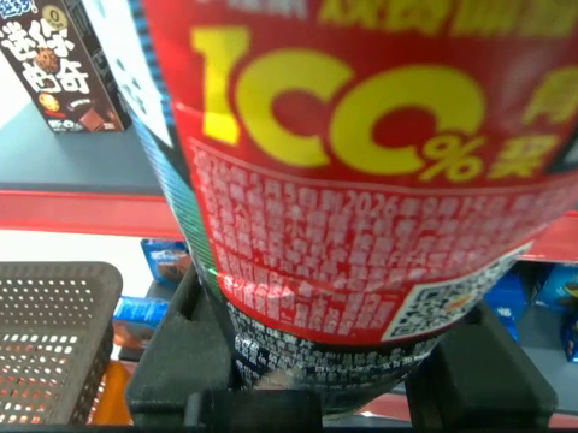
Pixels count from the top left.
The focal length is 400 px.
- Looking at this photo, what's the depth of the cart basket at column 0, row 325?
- That's 15.7in.
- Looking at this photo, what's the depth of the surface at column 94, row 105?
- That's 14.7in.
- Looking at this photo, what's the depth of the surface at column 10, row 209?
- That's 14.5in.
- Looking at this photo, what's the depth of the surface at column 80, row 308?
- That's 14.6in.
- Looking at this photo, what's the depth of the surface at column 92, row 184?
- That's 13.7in.
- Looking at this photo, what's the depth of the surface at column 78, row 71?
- That's 13.8in.
